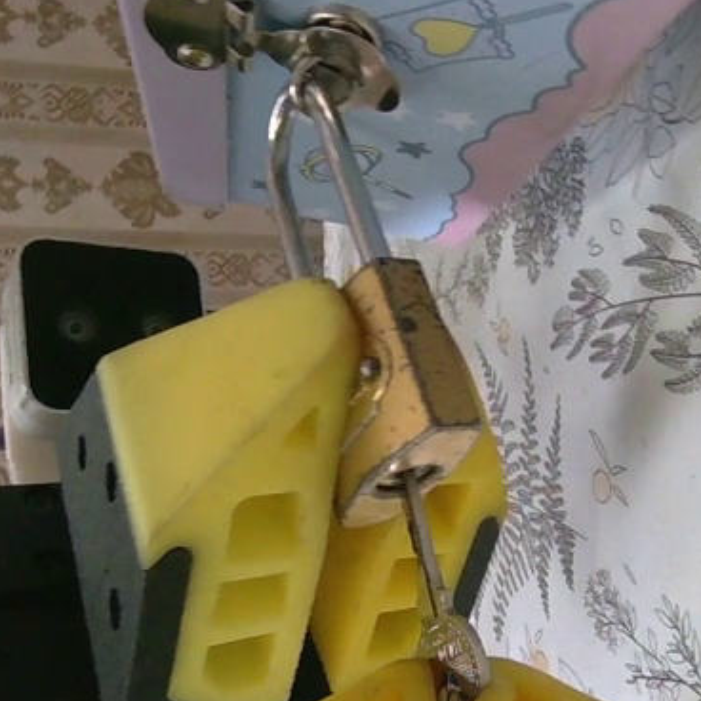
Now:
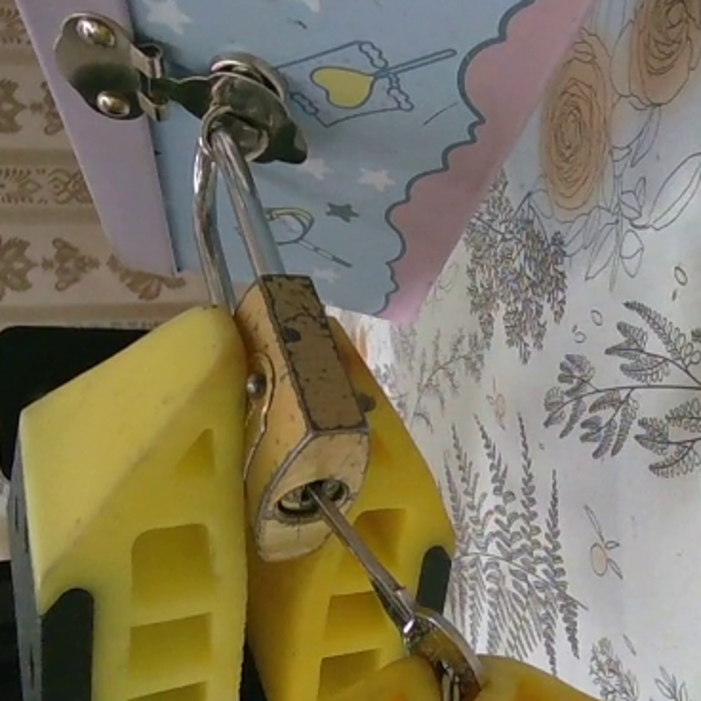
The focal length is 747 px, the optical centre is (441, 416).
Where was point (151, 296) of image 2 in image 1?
[144, 224]
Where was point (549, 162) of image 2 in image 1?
hidden
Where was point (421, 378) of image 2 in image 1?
hidden
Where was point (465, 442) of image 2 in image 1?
hidden
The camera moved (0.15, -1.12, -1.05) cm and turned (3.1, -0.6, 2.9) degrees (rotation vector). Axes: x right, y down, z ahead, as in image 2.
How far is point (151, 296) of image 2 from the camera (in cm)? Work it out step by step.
Same point in image 1: (144, 224)
Lens distortion: small
Corrected for the turn = (144, 224) rotated by (-3.1, 0.6, -2.9) degrees = (148, 282)
Disparity in y = 282 - 296 = -14 px
Pixels from centre = 282 - 416 = -134 px
Depth = (focal length * move down - pixels from centre * move ahead) / disparity = (747 * (-1.12) - (-134) * (-1.05)) / (-14) = (-836.64 - 140.7) / (-14) = -977.34 / (-14) = 69.8 cm
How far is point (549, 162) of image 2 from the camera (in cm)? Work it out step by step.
Same point in image 1: hidden, so can't triangulate
Depth: about 19.3 cm
